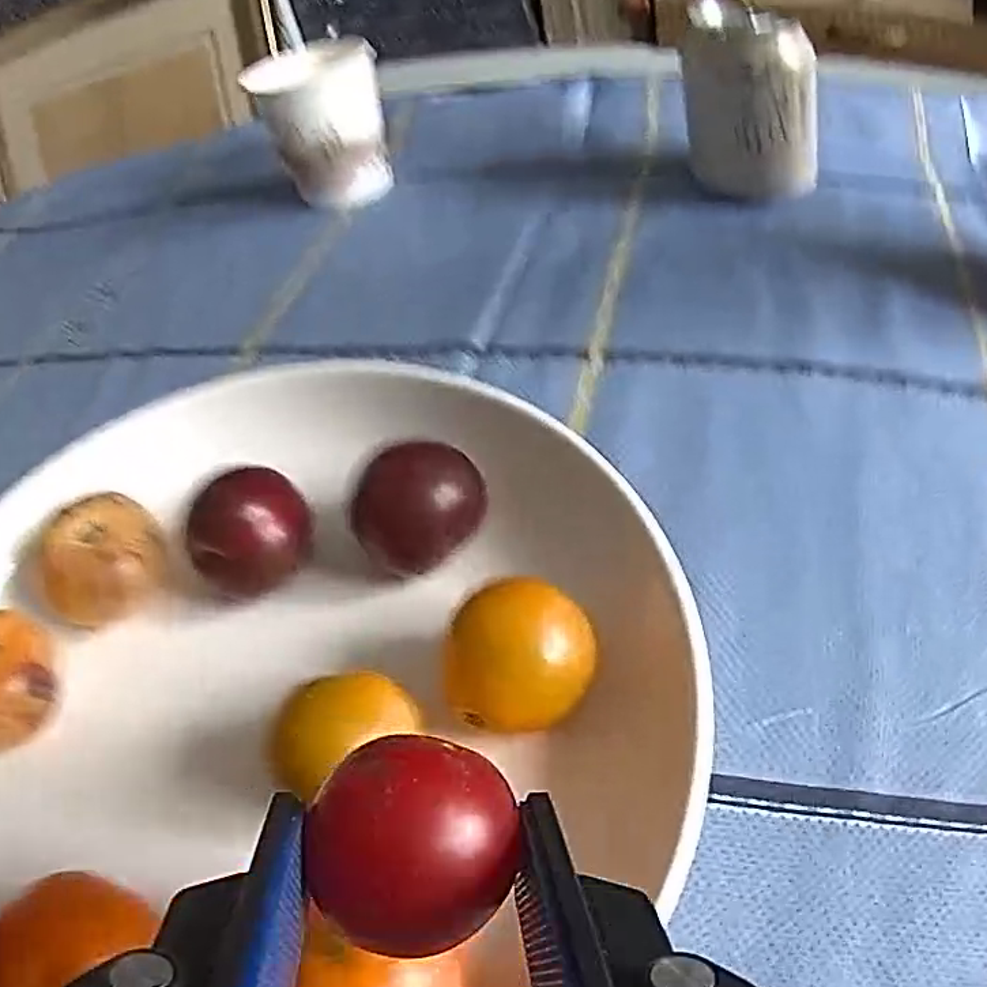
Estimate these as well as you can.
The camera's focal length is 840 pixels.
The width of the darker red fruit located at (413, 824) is 1.1 inches.
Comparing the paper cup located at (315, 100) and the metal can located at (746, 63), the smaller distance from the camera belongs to the metal can.
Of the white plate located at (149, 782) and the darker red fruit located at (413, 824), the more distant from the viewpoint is the white plate.
